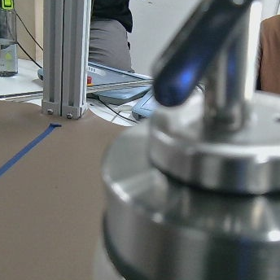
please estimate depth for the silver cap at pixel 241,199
Looks like 19.7 centimetres.
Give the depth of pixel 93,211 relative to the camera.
42.2 centimetres.
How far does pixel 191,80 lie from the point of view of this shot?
The depth is 16.0 centimetres.
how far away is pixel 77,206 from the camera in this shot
I'd estimate 42.7 centimetres.
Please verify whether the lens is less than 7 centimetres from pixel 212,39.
Nope
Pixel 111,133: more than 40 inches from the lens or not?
Nope
